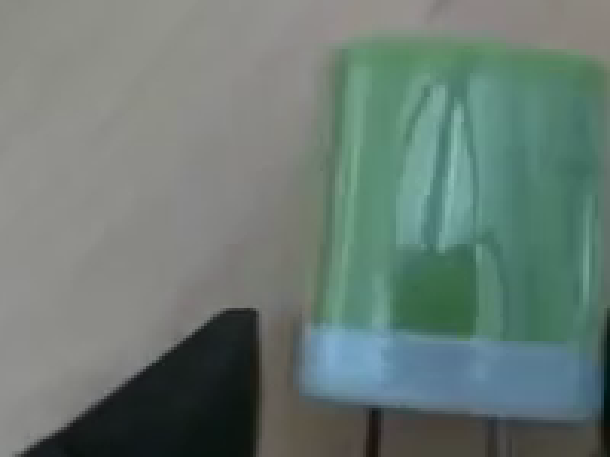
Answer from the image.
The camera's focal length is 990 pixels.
Estimate the camera's range to the small green plug-in charger block at 462,230. Measure in mm. No need to be exact. Digits only.
92

Tell me whether the point at 306,102 is closer to the camera than the point at 574,102.
No.

Say the depth of the point at 437,315. Measure in mm. No need to be exact. Digits only.
92

From where the camera is, is the point at 202,62 the more distant one compared to the point at 242,345?
Yes.

Is the point at 452,330 in excess of 50 millimeters from the lens?
Yes.

Could you estimate how far the point at 218,4 is from the camera? Measure in mm. No need to be exact. Digits only.
124

